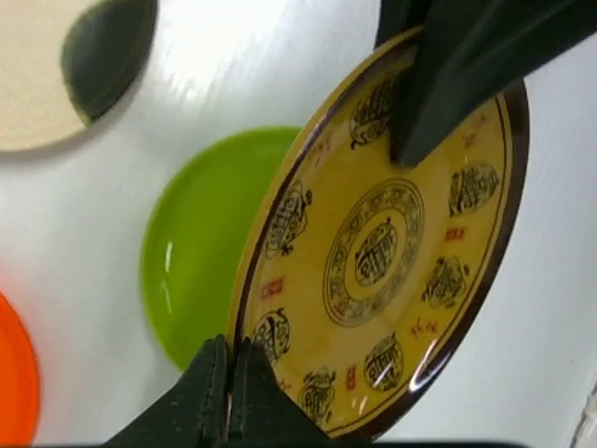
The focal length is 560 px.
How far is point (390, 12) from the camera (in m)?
0.149
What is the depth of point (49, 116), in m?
0.279
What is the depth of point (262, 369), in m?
0.123
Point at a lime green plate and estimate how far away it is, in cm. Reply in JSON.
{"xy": [205, 212], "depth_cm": 29.3}
